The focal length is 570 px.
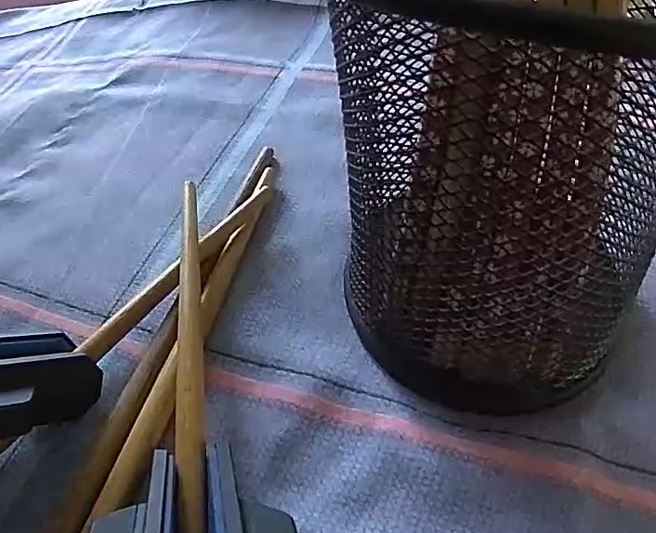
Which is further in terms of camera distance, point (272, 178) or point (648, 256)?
point (272, 178)

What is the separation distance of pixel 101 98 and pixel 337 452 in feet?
0.674

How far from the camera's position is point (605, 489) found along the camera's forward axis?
4.48 inches

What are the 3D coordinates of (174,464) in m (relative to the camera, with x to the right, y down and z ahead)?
(-0.030, 0.040, 0.108)

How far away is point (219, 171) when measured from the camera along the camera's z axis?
0.203 meters

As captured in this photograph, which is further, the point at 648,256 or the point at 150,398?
the point at 150,398

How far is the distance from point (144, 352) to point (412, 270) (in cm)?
7.7

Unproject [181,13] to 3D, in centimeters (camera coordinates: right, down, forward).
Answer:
(-7.6, -14.8, 29.9)

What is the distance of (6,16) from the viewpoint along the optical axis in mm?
372

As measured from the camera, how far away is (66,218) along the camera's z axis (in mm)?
192

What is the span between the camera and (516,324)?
114 mm

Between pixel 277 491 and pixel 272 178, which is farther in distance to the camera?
pixel 272 178

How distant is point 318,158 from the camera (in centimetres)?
20.3

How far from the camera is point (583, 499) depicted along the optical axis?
0.113 meters

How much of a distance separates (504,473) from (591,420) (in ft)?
0.091

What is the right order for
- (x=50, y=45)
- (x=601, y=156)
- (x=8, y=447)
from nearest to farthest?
(x=601, y=156) < (x=8, y=447) < (x=50, y=45)

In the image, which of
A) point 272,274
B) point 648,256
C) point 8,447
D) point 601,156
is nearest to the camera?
point 601,156

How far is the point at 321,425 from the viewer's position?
0.132 meters

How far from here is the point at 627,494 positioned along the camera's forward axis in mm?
112

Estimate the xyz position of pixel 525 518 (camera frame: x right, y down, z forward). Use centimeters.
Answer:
(4.6, 5.2, 11.1)

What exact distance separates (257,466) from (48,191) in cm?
14.5

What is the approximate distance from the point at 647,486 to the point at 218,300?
4.88 inches

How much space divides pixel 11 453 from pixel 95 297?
0.184ft
